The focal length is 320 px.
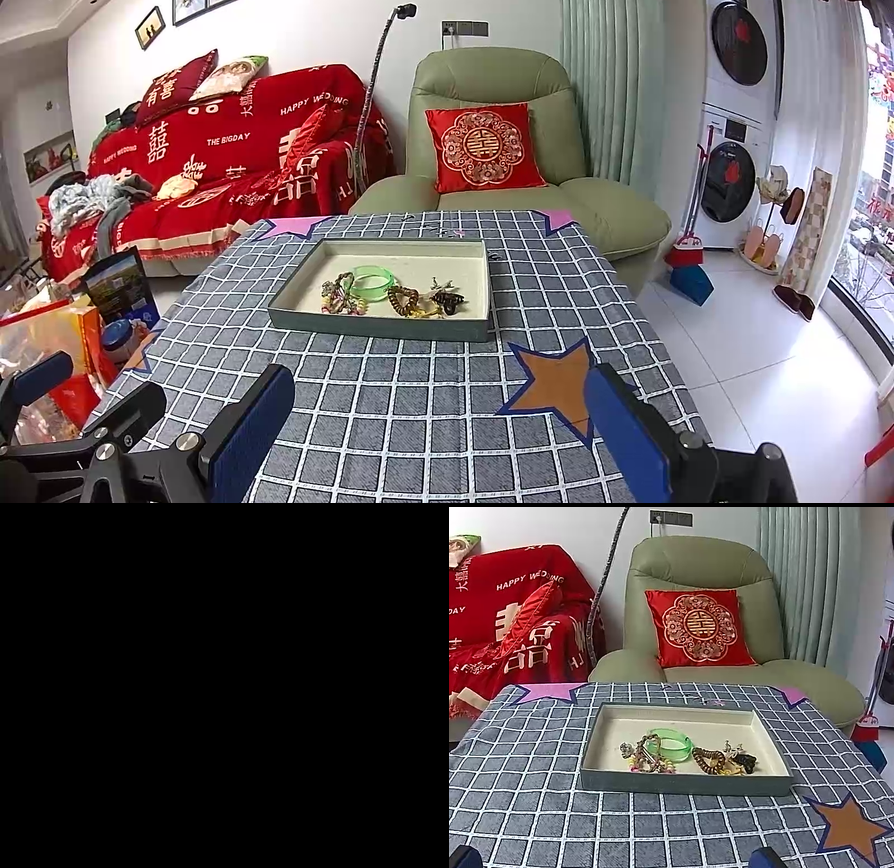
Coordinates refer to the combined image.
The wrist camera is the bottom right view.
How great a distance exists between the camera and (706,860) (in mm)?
303

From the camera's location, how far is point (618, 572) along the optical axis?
1.841 meters

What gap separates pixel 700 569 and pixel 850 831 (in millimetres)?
1348

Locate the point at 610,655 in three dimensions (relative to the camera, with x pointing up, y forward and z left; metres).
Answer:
(0.115, 1.124, 0.213)

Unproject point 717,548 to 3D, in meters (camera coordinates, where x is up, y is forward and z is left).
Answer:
(0.711, 1.501, -0.254)

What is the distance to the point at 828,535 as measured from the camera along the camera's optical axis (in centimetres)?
117.5

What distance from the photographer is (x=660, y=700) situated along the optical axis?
67.5 centimetres

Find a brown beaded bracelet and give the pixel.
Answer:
(710, 760)

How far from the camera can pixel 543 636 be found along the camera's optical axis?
103.9 cm

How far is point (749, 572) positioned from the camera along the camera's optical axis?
1.525 metres

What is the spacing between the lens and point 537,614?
118.5 centimetres

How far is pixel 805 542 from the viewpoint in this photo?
134.0 centimetres

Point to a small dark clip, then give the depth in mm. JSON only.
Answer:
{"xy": [745, 761], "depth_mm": 463}

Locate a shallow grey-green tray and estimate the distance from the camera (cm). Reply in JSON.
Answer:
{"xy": [686, 784], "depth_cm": 39.6}

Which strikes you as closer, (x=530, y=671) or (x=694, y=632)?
(x=530, y=671)

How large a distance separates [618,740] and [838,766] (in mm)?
396

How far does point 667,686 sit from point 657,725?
0.653 feet

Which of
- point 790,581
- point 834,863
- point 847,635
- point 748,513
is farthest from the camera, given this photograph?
point 748,513

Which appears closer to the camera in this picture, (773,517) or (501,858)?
(501,858)

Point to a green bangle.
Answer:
[671, 742]

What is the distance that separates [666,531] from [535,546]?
77.5 centimetres
